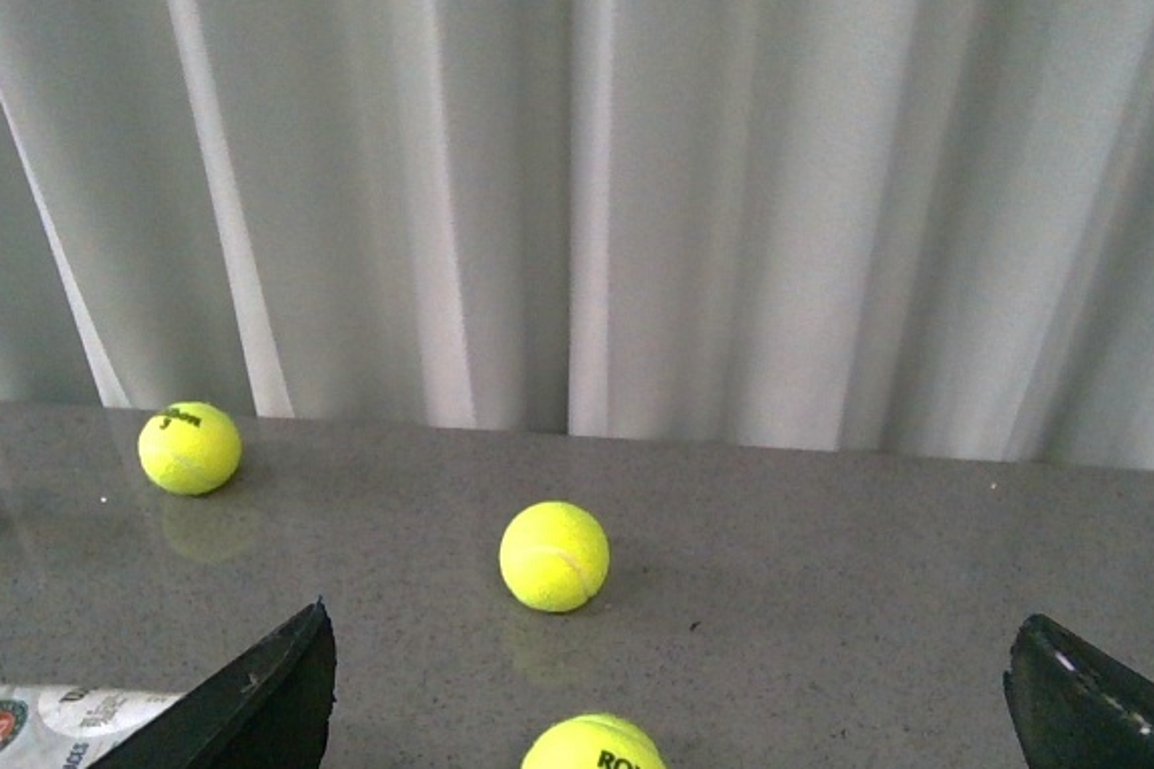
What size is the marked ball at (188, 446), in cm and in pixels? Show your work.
Actual span ≈ 6.7 cm
Endpoints: (169, 406), (210, 489)
Span in the image = √((210 - 169)² + (489 - 406)²) = 93 px
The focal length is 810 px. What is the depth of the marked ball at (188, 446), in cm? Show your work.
Distance = focal length × actual span / span in the image = 810 × 6.7 / 93 = 58.4 cm
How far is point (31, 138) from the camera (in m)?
0.577
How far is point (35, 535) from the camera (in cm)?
56.6
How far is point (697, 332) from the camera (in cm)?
67.3
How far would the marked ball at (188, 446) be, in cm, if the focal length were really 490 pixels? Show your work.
Distance = focal length × actual span / span in the image = 490 × 6.7 / 93 = 35.3 cm
